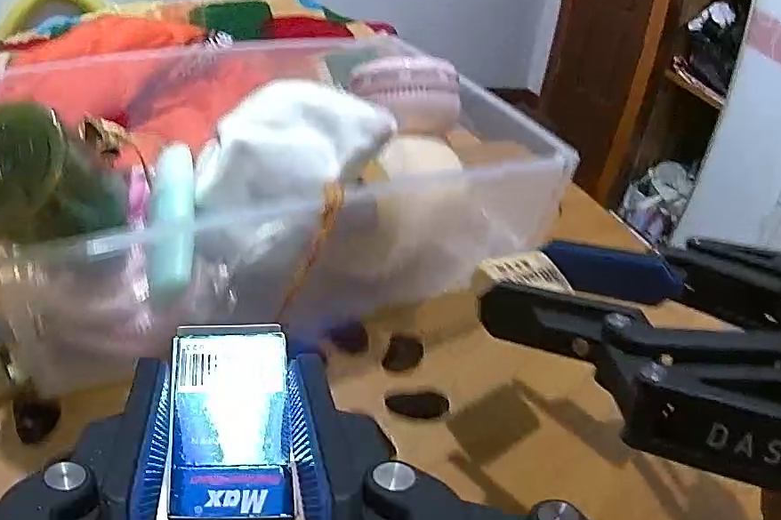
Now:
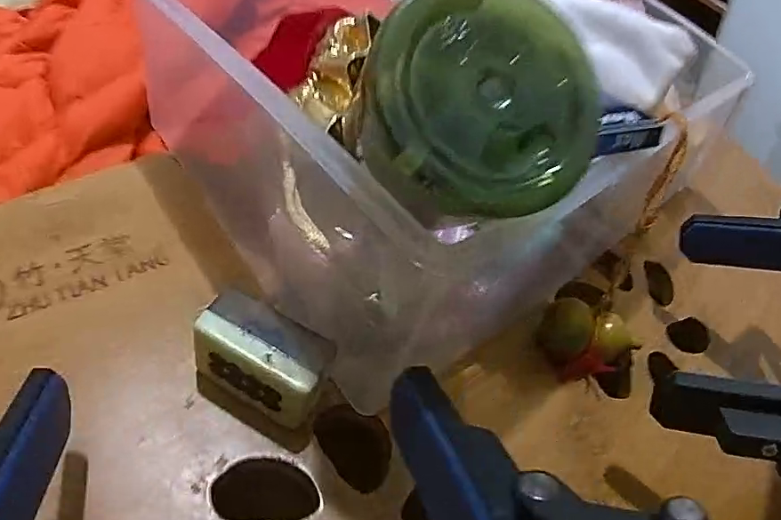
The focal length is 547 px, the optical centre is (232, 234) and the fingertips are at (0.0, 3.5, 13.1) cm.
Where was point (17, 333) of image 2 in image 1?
out of view
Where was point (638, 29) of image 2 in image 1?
[338, 116]
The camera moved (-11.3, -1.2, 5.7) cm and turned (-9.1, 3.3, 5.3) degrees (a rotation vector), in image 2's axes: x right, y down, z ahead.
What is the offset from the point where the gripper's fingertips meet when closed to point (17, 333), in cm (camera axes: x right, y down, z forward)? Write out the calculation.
Same point in image 1: out of view, so can't triangulate
Estimated depth: about 15.7 cm
Right of the camera: about -6.6 cm
Down from the camera: about 3.1 cm
Offset = (right, down, depth) - fingertips = (-6.6, 3.1, 15.7) - (0.0, 3.5, 13.1) = (-6.6, -0.4, 2.6) cm
Would the fingertips close on that exact spot? no
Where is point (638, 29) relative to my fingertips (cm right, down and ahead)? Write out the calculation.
Same point in image 1: (338, 116)
Lens distortion: too large to triangulate
Estimated depth: about 13.6 cm
Right of the camera: about 13.6 cm
Down from the camera: about -6.8 cm
Offset = (right, down, depth) - fingertips = (13.6, -6.8, 13.6) - (0.0, 3.5, 13.1) = (13.6, -10.3, 0.5) cm
Would the fingertips close on that exact spot? no
